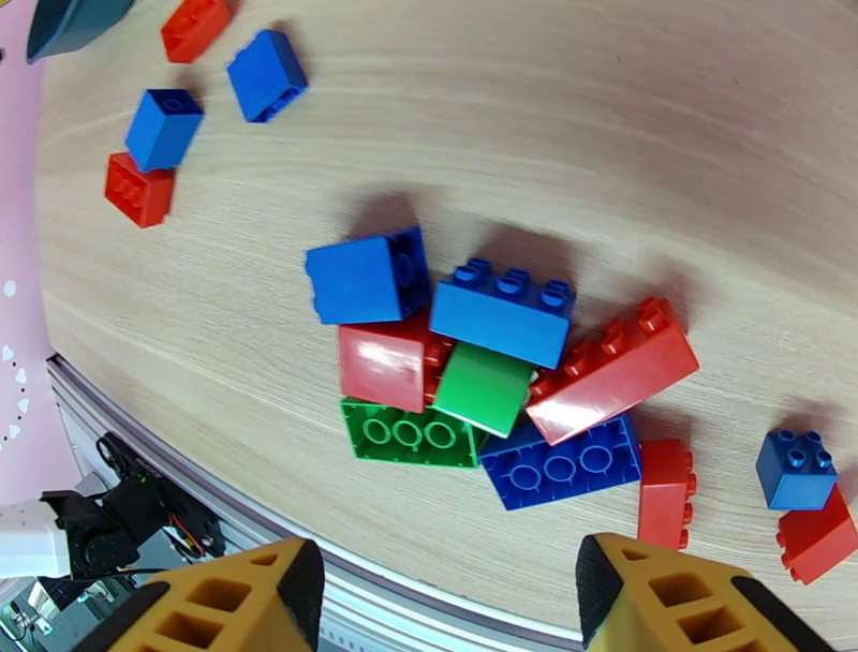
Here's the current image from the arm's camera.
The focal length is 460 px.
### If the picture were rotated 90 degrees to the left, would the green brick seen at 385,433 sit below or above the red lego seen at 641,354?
below

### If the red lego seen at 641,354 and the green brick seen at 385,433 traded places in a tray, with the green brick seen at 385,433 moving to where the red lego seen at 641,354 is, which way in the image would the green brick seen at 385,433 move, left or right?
right

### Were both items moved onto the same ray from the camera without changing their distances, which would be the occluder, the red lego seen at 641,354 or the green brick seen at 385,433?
the red lego

